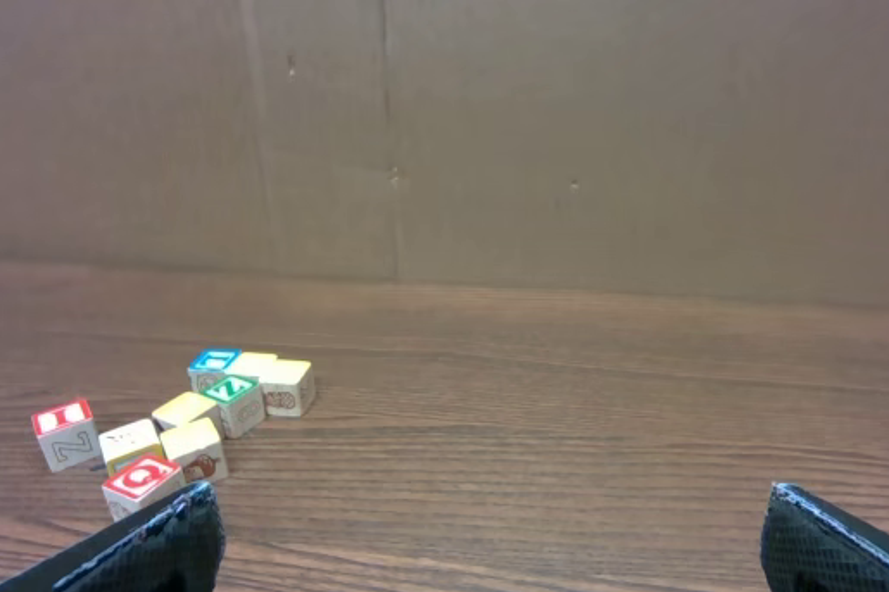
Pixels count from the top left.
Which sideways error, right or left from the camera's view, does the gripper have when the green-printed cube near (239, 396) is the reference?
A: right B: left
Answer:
A
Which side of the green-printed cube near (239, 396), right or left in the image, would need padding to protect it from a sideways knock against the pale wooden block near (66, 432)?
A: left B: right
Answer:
A
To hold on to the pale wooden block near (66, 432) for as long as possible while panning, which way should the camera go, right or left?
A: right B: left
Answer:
B
